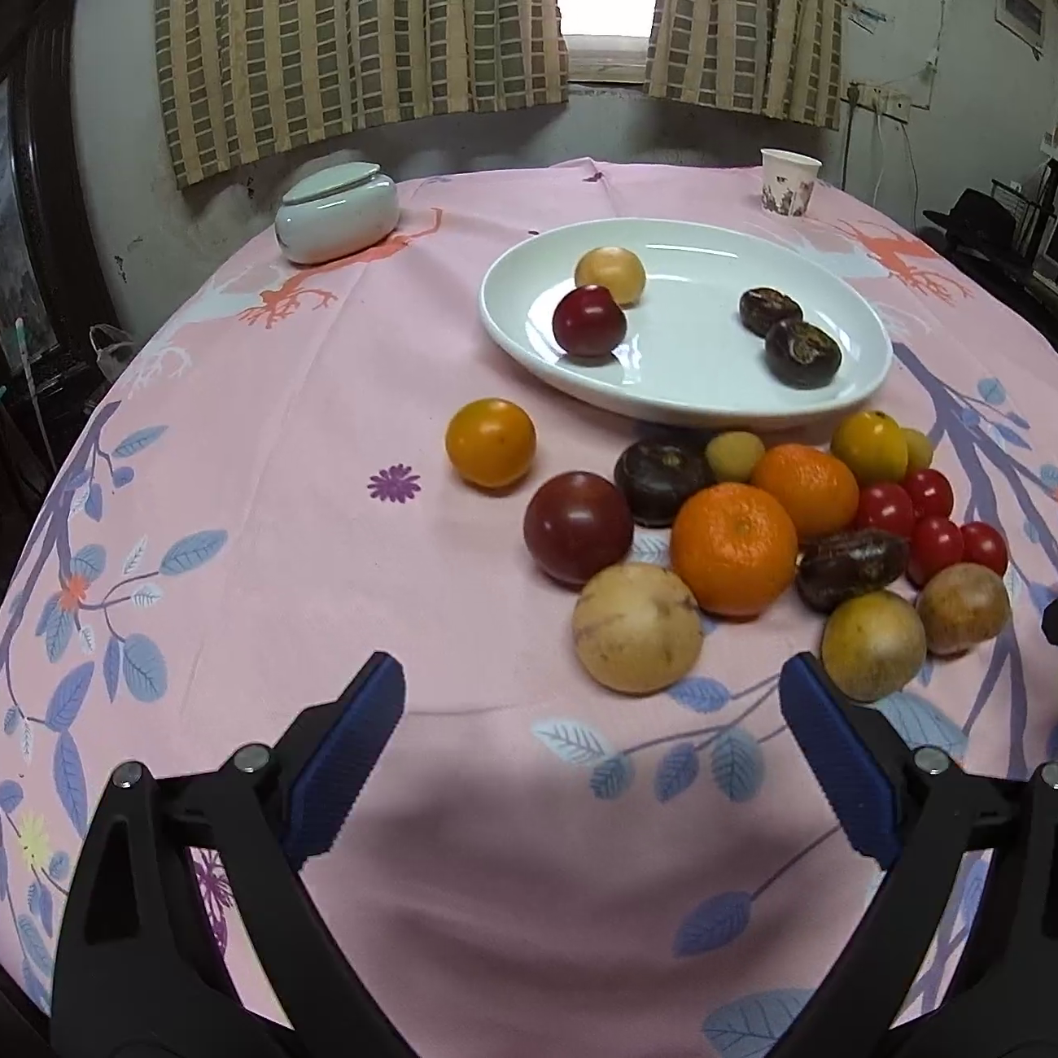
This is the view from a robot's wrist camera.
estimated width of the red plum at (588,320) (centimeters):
4
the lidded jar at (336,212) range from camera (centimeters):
37
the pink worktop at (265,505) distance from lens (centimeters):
21
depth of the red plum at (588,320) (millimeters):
246
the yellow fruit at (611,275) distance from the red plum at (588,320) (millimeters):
69
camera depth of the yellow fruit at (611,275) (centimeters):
29
